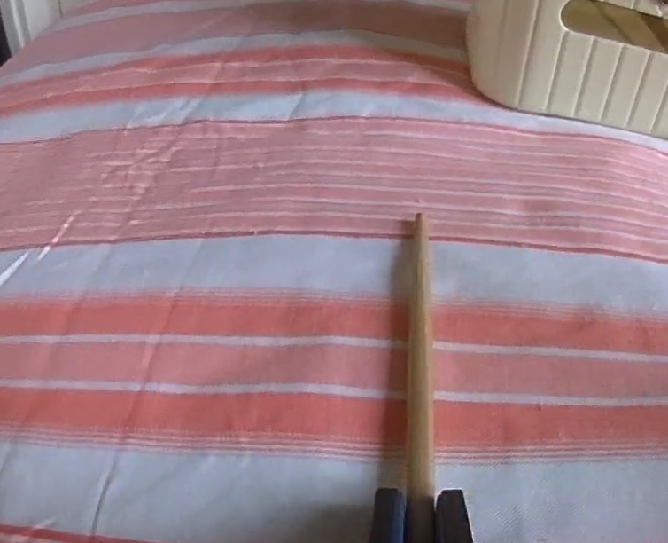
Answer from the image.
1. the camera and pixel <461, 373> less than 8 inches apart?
Yes
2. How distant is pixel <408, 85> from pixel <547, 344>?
About 6.6 inches
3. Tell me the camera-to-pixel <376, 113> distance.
About 9.8 inches
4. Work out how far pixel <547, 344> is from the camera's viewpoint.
About 6.0 inches
